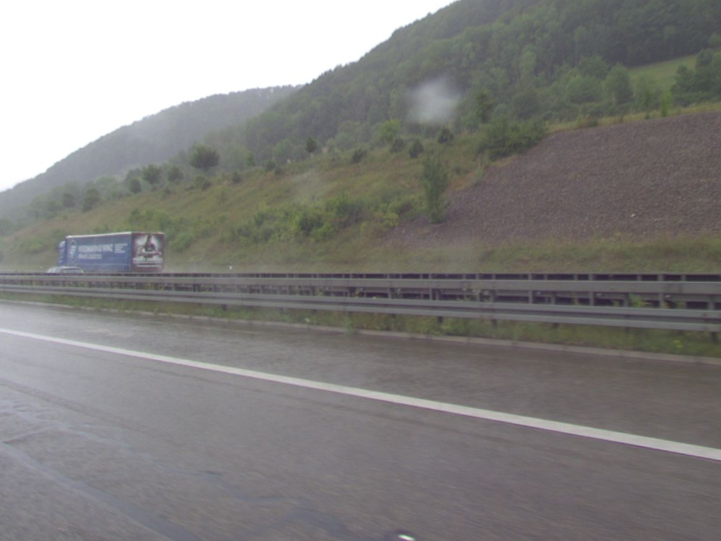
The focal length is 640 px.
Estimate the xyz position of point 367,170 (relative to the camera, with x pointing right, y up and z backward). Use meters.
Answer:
(0.84, 11.19, -72.98)

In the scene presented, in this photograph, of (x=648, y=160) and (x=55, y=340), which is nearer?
(x=55, y=340)

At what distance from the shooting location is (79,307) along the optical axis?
24.9 meters

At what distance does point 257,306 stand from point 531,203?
1260 inches

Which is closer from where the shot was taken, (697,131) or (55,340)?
(55,340)

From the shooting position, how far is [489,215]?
4612 centimetres

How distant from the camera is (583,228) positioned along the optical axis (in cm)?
3818

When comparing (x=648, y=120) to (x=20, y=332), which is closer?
(x=20, y=332)

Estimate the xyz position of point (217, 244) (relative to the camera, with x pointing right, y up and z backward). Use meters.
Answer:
(-14.94, 2.72, -67.82)

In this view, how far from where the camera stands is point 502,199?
48.1m

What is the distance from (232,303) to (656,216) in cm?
2812

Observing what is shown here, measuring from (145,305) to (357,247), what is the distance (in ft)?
93.4

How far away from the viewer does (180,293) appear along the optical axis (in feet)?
63.8

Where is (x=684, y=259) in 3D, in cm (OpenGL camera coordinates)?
(1599, 49, -3045)

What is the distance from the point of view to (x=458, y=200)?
5217 cm

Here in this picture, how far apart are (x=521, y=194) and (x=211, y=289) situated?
31.5 metres

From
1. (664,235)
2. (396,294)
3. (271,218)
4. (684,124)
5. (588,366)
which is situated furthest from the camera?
(271,218)

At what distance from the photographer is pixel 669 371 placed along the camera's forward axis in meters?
9.67

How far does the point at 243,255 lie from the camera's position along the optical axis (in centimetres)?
5963

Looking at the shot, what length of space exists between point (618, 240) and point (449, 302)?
85.7ft

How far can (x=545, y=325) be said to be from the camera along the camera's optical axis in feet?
39.3

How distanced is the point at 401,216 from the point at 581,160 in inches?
592

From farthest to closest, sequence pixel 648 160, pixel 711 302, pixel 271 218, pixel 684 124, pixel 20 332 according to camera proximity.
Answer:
pixel 271 218 → pixel 684 124 → pixel 648 160 → pixel 20 332 → pixel 711 302
